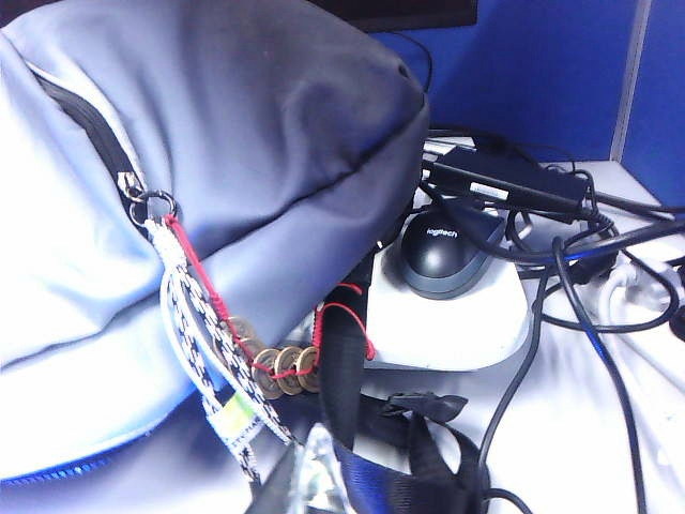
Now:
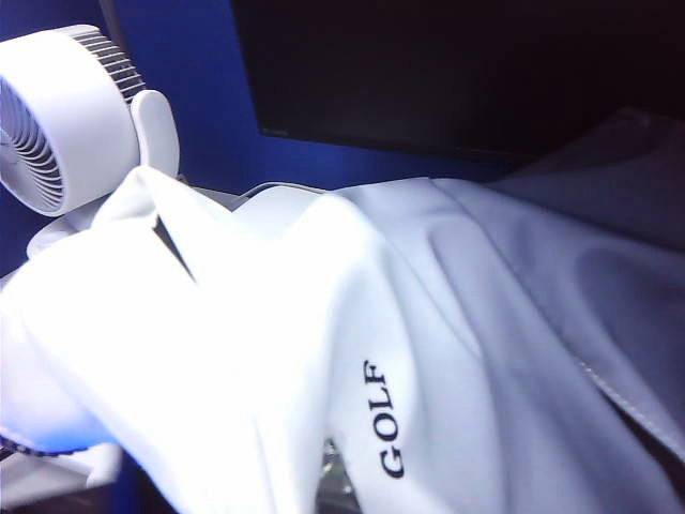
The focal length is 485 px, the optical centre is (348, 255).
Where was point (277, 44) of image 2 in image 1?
out of view
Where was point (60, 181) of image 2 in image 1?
out of view
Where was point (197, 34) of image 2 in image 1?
out of view
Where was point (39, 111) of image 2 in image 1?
out of view
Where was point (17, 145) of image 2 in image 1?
out of view
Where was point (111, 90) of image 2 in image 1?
out of view
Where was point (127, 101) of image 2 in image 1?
out of view
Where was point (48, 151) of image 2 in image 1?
out of view
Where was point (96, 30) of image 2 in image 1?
out of view
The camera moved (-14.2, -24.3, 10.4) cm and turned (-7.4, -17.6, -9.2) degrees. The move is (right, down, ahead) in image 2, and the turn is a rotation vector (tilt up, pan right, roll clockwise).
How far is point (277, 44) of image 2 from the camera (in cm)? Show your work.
In image 1: out of view, so can't triangulate
Depth ≈ 46.3 cm
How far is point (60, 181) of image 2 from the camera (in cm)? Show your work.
In image 1: out of view, so can't triangulate
Depth ≈ 54.2 cm
